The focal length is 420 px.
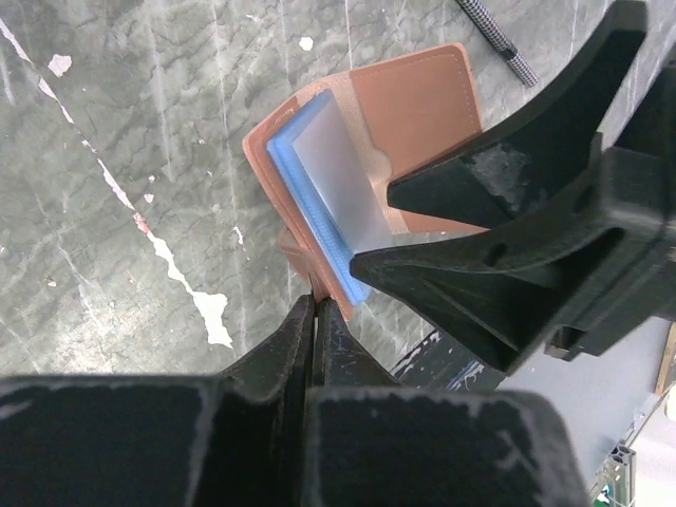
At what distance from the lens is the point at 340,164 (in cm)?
20.0

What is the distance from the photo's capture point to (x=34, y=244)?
168 millimetres

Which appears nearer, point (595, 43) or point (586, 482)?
point (595, 43)

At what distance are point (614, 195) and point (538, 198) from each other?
97mm

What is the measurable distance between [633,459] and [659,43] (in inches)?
24.11

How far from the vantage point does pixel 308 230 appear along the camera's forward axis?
0.189m

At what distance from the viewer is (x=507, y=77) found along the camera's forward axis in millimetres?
305

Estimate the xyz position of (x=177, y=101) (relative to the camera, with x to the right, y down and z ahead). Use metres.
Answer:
(-0.072, -0.069, 0.185)

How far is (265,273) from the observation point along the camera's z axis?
0.231 meters

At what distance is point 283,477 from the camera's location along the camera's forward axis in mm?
64

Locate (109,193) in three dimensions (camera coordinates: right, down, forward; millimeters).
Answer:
(-99, -27, 178)

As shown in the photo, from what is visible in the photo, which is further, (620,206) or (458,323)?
(458,323)

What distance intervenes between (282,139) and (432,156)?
3.23 inches

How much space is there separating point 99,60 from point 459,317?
18.1cm

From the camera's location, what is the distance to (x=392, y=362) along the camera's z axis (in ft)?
1.012

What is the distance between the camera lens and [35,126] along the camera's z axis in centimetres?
15.9

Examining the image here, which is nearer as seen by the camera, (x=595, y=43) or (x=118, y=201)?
(x=595, y=43)
